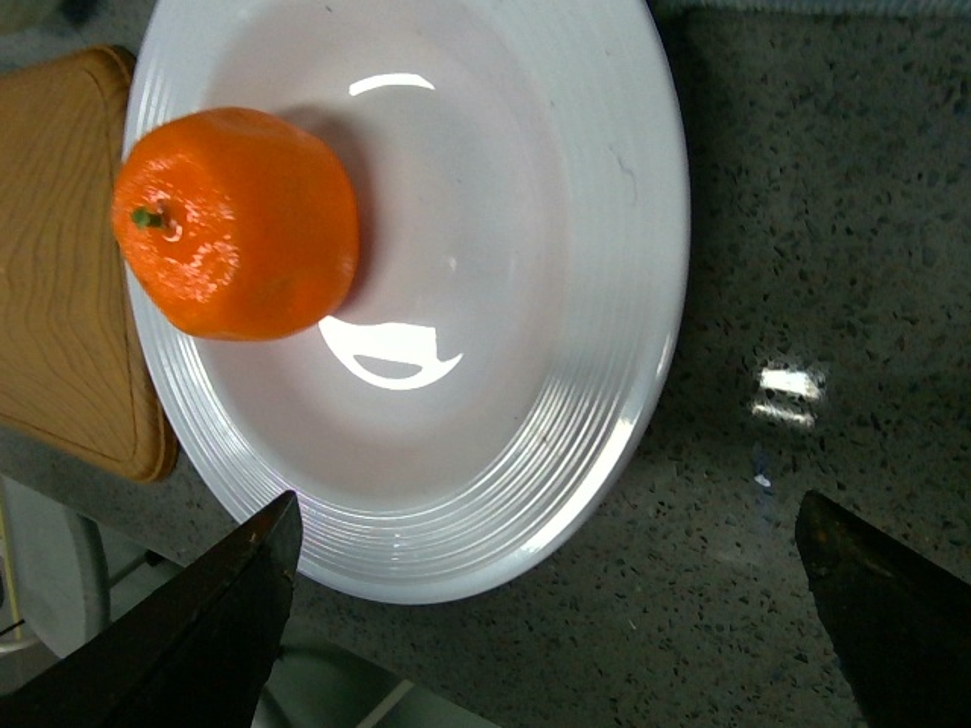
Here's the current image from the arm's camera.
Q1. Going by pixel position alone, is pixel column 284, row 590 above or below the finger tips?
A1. Below

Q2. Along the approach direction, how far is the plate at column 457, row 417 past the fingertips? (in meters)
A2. Approx. 0.083 meters

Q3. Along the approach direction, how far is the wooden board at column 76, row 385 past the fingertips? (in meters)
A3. Approx. 0.202 meters

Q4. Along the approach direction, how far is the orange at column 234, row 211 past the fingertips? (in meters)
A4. Approx. 0.086 meters

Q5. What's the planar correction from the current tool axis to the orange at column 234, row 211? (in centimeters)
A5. Left by 7.6 centimeters, up by 2.6 centimeters

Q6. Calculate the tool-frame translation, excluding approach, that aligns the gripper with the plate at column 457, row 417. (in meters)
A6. Left by 0.017 meters, down by 0.039 meters

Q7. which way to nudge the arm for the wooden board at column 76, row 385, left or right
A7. Left

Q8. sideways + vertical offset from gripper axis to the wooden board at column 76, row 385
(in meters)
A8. Left by 0.232 meters, down by 0.101 meters

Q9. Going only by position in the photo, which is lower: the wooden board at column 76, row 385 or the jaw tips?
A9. The jaw tips

